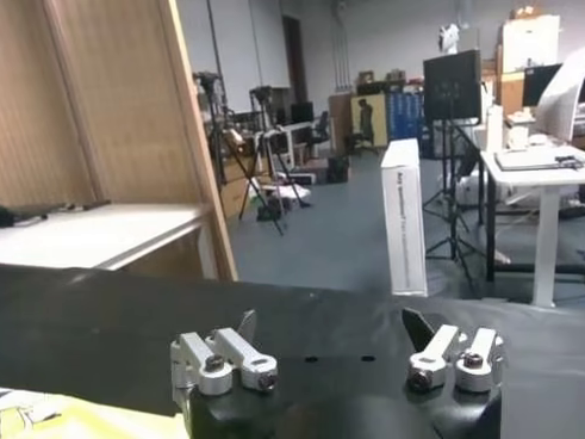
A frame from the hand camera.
the point at <95, 420> depth value (centimeters) = 43
farther item, the point at <278, 72> vs the point at <176, 296> = point at <278, 72>
estimated depth of the point at <154, 159> (centimeters) = 177
the point at <154, 159> to the point at <39, 116> dist (centimeters) = 85
